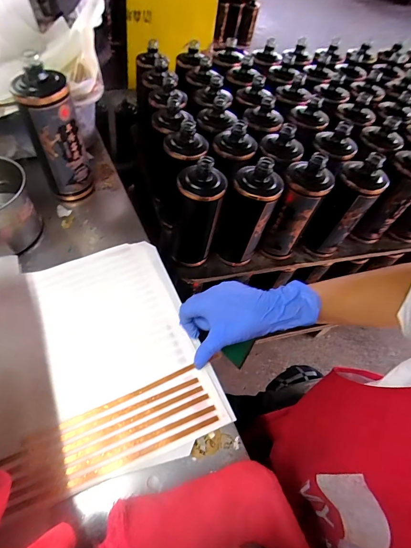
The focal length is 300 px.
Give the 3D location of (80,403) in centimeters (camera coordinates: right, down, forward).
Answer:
(-15.3, 15.8, 32.2)

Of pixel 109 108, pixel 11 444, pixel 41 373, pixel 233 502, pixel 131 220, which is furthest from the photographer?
pixel 109 108

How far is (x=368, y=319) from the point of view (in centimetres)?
36.9

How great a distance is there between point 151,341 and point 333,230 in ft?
1.412

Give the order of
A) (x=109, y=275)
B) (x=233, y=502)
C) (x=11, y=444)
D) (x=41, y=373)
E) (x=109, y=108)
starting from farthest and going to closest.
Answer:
(x=109, y=108) → (x=109, y=275) → (x=41, y=373) → (x=11, y=444) → (x=233, y=502)

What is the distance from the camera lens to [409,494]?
0.209 m

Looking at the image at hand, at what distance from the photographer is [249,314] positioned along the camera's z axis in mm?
346

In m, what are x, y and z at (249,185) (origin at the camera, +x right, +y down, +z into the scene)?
(0.062, -0.132, 0.509)

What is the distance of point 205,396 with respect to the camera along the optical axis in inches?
13.54

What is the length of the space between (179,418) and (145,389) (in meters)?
0.054

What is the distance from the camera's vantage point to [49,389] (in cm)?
32.5

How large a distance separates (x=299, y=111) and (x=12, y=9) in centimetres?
65.3

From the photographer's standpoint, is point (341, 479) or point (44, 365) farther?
point (44, 365)

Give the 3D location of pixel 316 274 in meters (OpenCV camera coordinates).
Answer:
(0.251, 0.013, 0.752)

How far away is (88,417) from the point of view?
1.013 feet

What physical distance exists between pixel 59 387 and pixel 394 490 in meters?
0.336

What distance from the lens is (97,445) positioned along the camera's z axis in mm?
291

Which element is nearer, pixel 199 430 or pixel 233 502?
pixel 233 502

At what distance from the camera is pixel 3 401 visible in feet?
0.994

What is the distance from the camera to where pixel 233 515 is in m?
0.232

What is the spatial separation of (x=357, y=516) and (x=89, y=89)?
69.6 cm

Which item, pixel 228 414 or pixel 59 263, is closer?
pixel 228 414
